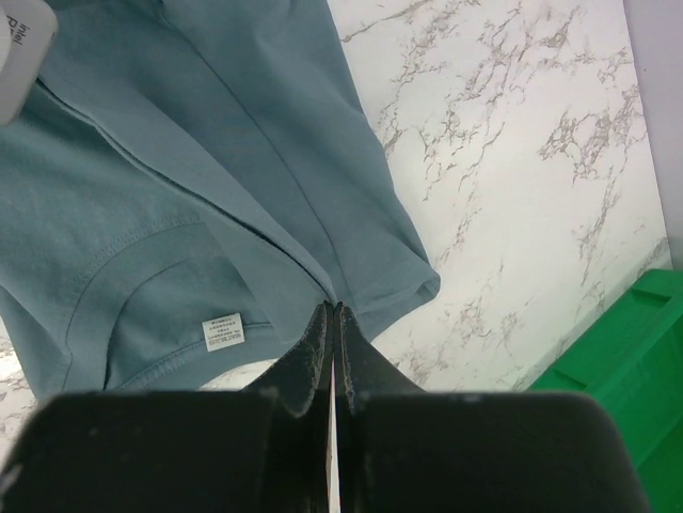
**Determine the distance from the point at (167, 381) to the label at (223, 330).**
roughly 0.05 metres

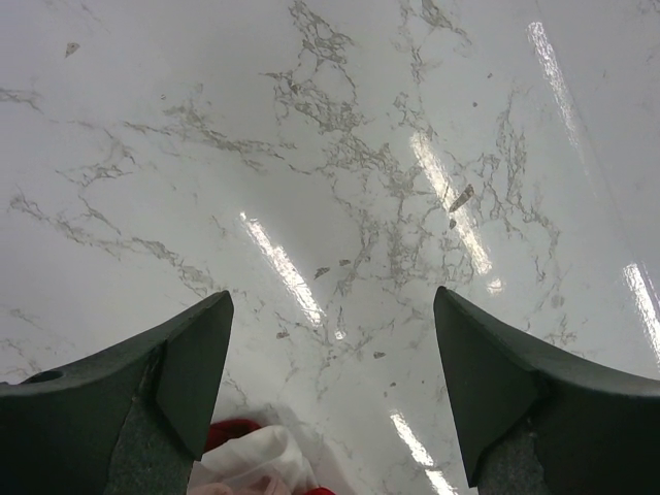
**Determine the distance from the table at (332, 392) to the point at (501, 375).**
roughly 0.28 metres

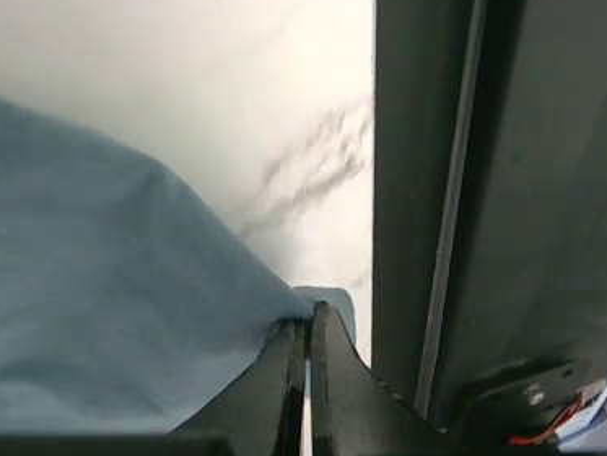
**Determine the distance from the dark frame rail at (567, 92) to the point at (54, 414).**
roughly 0.18 metres

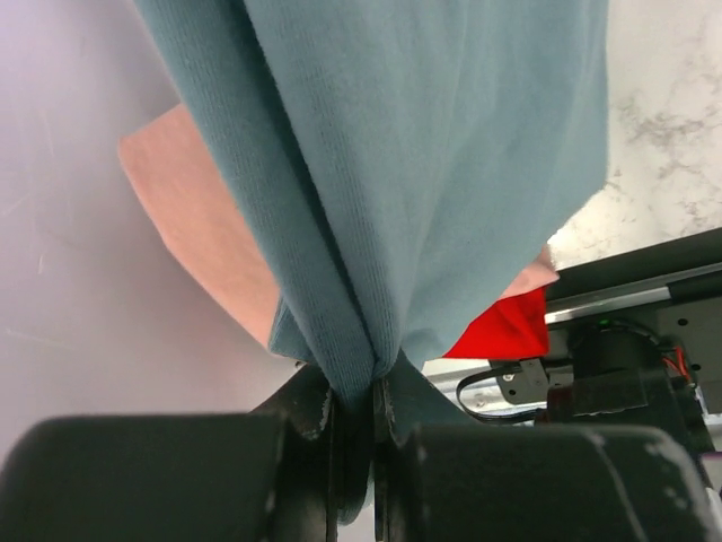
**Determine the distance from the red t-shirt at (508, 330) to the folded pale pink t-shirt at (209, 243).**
roughly 0.22 metres

